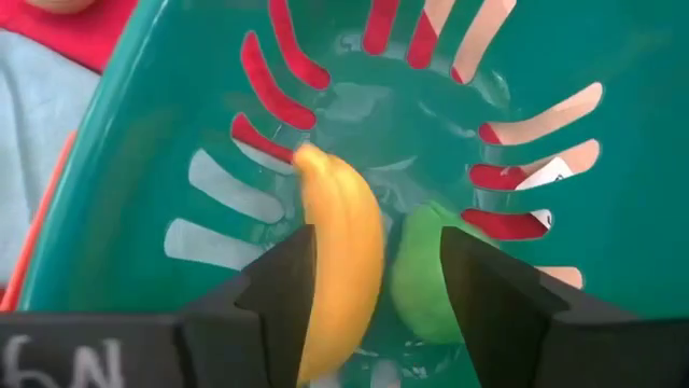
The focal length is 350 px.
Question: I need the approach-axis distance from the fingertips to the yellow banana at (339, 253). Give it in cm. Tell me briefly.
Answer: Estimated 1.8 cm.

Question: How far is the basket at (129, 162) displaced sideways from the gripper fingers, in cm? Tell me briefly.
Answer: About 6.6 cm left, I think.

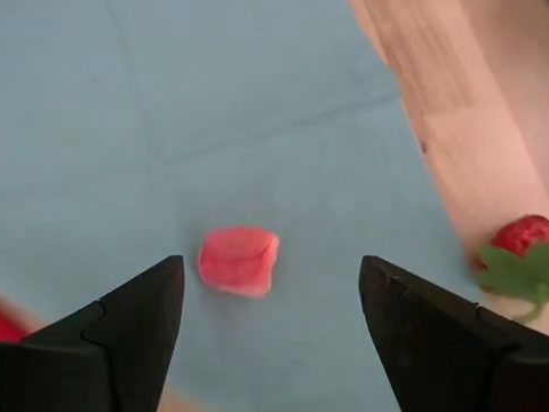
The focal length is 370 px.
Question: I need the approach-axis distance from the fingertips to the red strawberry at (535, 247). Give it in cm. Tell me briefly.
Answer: Estimated 2.3 cm.

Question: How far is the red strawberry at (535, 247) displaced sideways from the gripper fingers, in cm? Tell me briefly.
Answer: About 10.0 cm right, I think.

